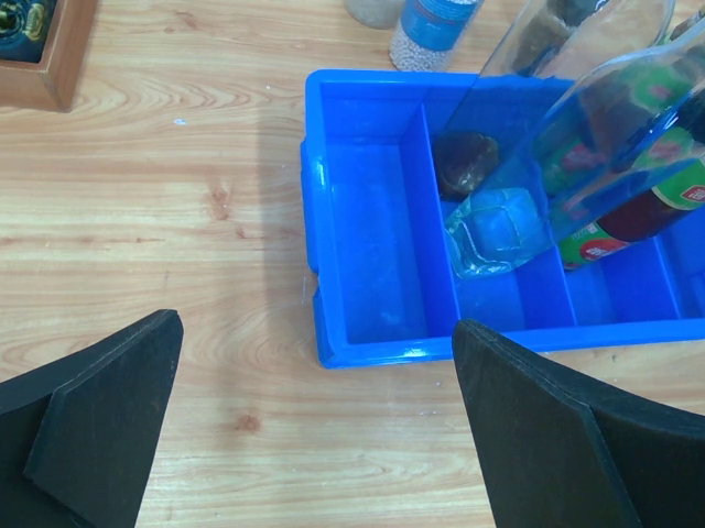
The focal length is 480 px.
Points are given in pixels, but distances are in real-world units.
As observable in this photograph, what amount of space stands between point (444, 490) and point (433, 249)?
17.2 centimetres

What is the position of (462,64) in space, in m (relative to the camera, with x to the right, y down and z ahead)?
(0.104, -0.192, 0.465)

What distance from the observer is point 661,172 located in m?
0.232

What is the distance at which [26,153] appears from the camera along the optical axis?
0.350 m

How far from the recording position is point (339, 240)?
0.378 meters

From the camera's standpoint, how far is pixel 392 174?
40.7 cm

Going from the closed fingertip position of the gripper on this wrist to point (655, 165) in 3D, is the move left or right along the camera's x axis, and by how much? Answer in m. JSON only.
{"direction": "right", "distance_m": 0.150}

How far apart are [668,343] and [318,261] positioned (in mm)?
320

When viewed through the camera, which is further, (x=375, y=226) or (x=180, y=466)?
(x=375, y=226)

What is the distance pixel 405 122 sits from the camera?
38.3 centimetres

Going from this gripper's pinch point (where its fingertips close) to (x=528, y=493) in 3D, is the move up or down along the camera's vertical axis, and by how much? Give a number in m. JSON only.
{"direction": "down", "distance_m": 0.027}

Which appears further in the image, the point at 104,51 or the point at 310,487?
the point at 104,51

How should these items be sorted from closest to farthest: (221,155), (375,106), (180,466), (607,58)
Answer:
(607,58), (180,466), (375,106), (221,155)

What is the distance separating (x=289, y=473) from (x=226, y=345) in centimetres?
9.9

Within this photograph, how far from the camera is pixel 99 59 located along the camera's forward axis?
387 mm

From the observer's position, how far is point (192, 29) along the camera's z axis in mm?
415

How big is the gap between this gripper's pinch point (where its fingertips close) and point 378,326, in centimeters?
21.9

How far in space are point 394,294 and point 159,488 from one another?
0.707ft

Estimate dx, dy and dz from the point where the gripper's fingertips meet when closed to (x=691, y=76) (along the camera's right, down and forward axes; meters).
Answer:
(0.144, -0.093, 0.046)

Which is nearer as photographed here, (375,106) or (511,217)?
(511,217)

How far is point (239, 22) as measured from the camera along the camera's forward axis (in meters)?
0.427

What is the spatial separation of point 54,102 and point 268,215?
18.9 centimetres

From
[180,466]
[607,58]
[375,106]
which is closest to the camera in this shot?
[607,58]

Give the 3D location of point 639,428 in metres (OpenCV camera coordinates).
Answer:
(0.039, 0.023, 0.068)

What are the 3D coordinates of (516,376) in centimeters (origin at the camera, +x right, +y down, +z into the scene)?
(3.5, 2.4, 10.5)

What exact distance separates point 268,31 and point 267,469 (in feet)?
1.218

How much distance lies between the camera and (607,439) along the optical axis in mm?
73
